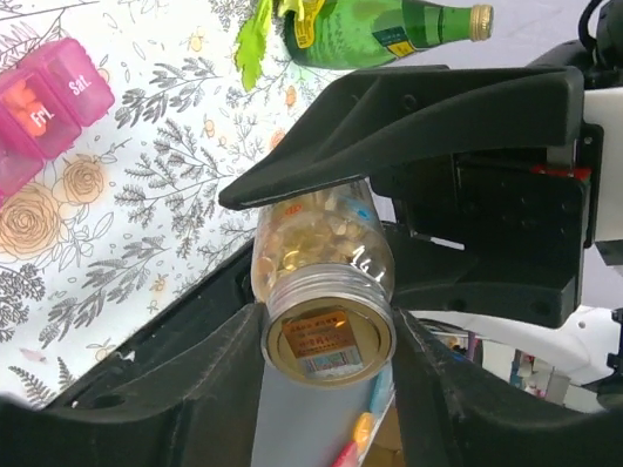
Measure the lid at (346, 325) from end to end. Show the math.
True span ≈ 3.5 cm
Opposite edges: (266, 325), (392, 325)
Span in pixels = 392 - 266 = 126 px
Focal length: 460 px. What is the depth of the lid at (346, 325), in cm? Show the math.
Distance = focal length · true span / span in pixels = 460 · 3.5 / 126 = 12.8 cm
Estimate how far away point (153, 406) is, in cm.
7.0
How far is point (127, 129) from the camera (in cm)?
29.8
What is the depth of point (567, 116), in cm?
13.6
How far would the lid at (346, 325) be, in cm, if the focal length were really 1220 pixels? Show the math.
Distance = focal length · true span / span in pixels = 1220 · 3.5 / 126 = 33.9 cm
